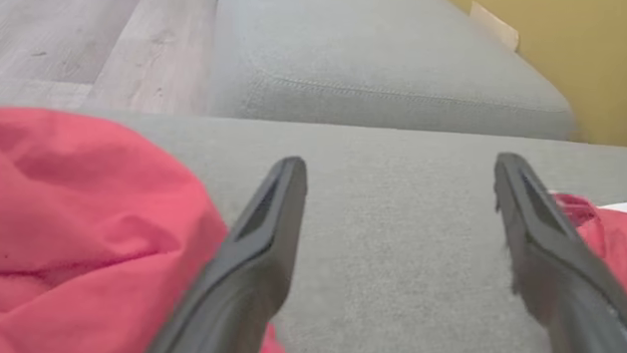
By my estimate, pixel (226, 67) is 70.9 cm from the camera.
In the real scene, pixel (381, 352) and pixel (111, 10) are separated by 166.1 cm, point to point.
Between pixel (111, 10) and pixel (381, 352), the greater distance from the camera belongs to pixel (111, 10).
The scene depth at pixel (585, 330) is 6.2 cm.
